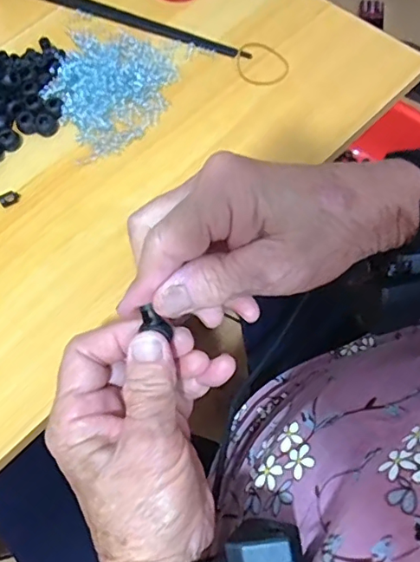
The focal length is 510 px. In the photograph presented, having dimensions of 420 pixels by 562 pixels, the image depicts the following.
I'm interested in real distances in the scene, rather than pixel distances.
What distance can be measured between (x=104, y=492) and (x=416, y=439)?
0.145 m

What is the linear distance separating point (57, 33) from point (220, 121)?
18.1cm

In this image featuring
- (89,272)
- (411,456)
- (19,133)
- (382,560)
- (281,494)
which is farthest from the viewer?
(19,133)

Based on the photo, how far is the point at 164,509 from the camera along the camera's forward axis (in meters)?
0.224

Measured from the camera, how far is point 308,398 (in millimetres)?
314

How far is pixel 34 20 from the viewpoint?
0.493 metres

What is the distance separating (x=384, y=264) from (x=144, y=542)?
0.192 m

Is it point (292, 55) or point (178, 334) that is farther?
point (292, 55)

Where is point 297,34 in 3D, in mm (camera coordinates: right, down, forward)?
(78, -220, 468)

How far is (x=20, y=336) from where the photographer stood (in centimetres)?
35.5

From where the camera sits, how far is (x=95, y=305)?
373 millimetres

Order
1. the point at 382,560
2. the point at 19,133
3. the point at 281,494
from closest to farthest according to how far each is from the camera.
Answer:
the point at 382,560, the point at 281,494, the point at 19,133

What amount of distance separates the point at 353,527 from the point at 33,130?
372mm

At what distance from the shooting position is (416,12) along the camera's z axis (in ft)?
3.980

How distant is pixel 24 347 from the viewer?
0.352m

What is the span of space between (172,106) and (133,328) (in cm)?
24.2

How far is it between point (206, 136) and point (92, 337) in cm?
23.4

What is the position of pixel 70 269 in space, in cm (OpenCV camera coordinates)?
(-10.3, -0.9, 37.8)

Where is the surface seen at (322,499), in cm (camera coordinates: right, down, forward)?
(5.7, 11.1, 26.0)

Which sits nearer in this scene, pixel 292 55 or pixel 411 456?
pixel 411 456

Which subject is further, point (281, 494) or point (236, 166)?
point (281, 494)

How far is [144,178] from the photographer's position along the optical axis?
41.3 cm

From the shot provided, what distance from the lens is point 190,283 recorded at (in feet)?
0.811
